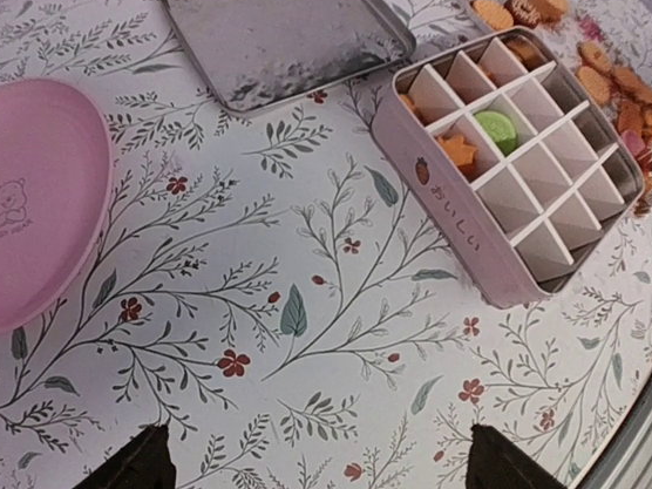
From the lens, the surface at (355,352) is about 0.251m away.
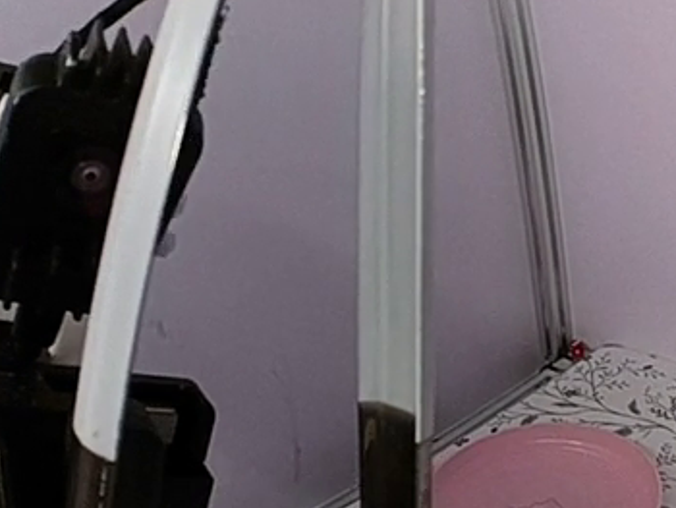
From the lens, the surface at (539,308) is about 0.766m away.
